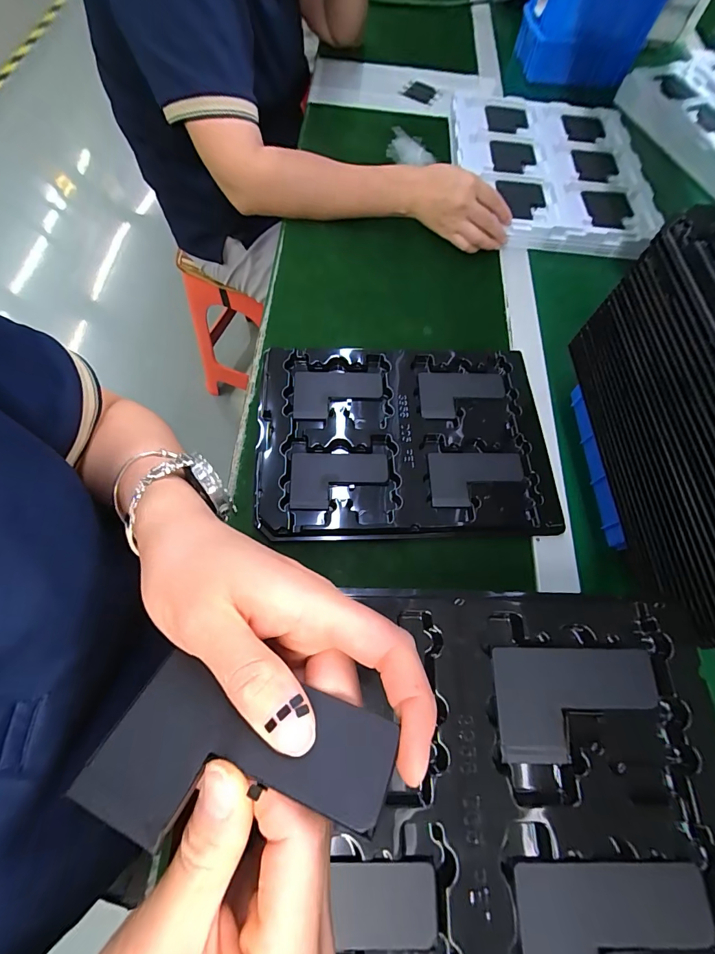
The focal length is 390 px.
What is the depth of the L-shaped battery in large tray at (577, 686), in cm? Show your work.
Endpoints: (496, 704), (658, 704)
Actual size ~ 9.3 cm
Apparent size = 658 - 496 = 162 px
Distance from the camera = focal length * actual size / apparent size = 390 * 9.3 / 162 = 22.4 cm
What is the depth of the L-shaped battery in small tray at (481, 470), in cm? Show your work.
Endpoints: (429, 478), (523, 478)
Actual size ~ 9.4 cm
Apparent size = 523 - 429 = 94 px
Distance from the camera = focal length * actual size / apparent size = 390 * 9.4 / 94 = 39.0 cm
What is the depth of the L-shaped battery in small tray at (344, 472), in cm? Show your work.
Endpoints: (289, 481), (388, 481)
Actual size ~ 9.6 cm
Apparent size = 388 - 289 = 99 px
Distance from the camera = focal length * actual size / apparent size = 390 * 9.6 / 99 = 37.8 cm
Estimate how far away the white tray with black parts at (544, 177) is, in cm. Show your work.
Endpoints: (452, 162), (640, 162)
Actual size ~ 28.7 cm
Apparent size = 640 - 452 = 188 px
Distance from the camera = focal length * actual size / apparent size = 390 * 28.7 / 188 = 59.5 cm
